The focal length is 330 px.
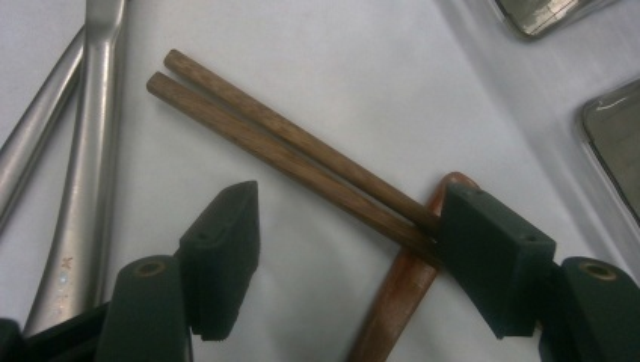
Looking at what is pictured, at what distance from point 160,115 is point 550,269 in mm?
119

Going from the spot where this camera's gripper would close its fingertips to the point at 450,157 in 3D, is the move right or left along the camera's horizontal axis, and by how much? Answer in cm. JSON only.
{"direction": "right", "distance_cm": 4.1}

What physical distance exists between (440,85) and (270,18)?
0.230 ft

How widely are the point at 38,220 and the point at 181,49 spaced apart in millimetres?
74

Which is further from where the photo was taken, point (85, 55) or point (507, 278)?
point (85, 55)

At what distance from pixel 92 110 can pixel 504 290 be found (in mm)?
125

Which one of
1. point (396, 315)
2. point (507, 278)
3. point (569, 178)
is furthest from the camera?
point (569, 178)

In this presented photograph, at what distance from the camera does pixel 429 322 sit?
4.52 inches

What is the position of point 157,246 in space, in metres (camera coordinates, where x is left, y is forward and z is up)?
(0.053, 0.108, -0.022)

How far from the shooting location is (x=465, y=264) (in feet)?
0.264

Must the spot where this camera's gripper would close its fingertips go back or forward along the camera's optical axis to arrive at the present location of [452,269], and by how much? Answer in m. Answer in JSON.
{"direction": "back", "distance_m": 0.026}

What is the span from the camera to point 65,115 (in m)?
0.108

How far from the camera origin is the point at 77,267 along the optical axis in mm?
99

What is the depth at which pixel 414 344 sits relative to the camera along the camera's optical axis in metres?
0.113

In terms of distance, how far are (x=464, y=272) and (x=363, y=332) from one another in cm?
4.4

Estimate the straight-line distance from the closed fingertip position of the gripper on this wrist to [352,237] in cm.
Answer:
1.4

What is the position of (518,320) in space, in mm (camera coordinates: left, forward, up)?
(-41, 68, -29)

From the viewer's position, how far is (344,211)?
0.117 metres

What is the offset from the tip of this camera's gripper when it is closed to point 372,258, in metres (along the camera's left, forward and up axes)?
(-0.010, 0.003, -0.021)

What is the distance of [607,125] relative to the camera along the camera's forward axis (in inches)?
4.78

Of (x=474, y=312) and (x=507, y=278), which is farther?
(x=474, y=312)

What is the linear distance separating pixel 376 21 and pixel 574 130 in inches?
3.61

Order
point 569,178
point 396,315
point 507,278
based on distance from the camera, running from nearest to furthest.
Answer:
point 507,278, point 396,315, point 569,178

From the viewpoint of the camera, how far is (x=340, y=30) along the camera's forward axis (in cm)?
12.7

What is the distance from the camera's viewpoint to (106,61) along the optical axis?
0.347 ft

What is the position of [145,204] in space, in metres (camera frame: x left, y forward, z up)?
(0.058, 0.109, -0.008)

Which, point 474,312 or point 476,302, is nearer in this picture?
point 476,302
